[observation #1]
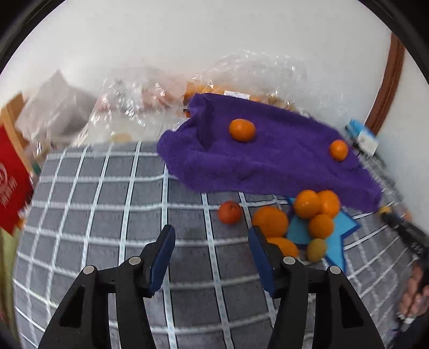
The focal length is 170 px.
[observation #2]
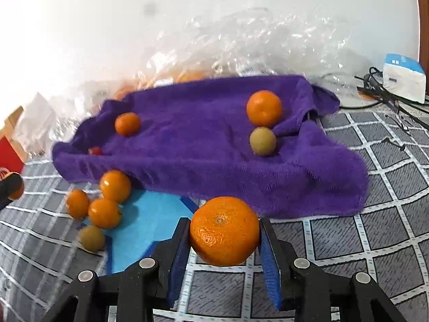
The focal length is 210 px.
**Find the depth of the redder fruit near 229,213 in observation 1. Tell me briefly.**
Around 153 mm.

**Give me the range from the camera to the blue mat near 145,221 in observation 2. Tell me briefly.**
Depth: 180 mm.

